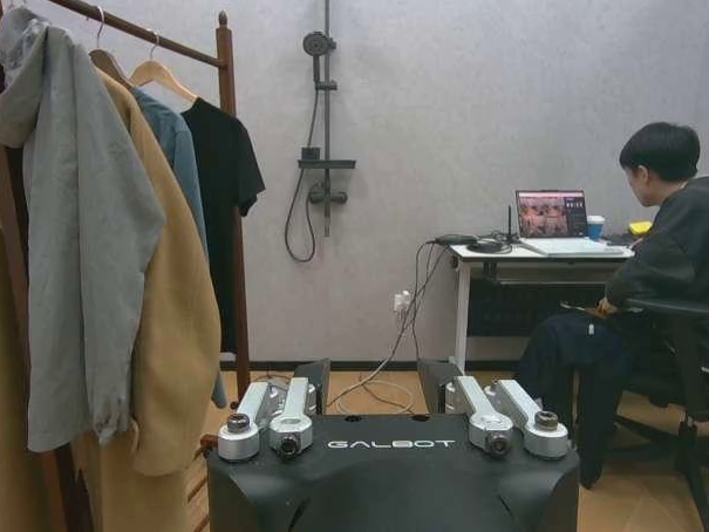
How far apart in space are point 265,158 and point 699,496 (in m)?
2.13

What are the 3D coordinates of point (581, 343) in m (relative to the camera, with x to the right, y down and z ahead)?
(0.765, 0.262, 1.543)

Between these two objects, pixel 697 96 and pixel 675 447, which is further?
pixel 697 96

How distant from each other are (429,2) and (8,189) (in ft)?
6.56

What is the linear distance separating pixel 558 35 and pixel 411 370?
5.947ft

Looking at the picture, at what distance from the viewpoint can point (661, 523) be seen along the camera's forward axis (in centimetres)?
143.4

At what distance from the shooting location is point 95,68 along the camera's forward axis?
0.64m

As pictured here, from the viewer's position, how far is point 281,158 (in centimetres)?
228.3

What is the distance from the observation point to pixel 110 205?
64.5 cm

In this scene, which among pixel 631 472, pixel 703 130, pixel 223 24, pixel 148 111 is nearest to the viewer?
pixel 148 111

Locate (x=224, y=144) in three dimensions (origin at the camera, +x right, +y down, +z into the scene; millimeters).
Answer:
(-327, -306, 1159)

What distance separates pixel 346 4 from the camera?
84.47 inches

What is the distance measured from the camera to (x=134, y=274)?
26.72 inches

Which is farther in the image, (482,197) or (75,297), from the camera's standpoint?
(482,197)

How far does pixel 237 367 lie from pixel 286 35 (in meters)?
1.55

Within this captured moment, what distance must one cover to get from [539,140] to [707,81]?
2.635ft

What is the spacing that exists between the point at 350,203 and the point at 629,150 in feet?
4.09

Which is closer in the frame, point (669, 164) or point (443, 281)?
point (669, 164)

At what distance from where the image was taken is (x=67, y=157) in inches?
25.47

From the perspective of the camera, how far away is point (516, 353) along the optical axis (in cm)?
248.3

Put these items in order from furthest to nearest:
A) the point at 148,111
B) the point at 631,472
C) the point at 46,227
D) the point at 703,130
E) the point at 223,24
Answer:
the point at 703,130 → the point at 631,472 → the point at 223,24 → the point at 148,111 → the point at 46,227

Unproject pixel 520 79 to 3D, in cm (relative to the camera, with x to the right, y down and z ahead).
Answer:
(80.5, -90.4, 222.3)

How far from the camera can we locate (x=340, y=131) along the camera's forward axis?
2262mm
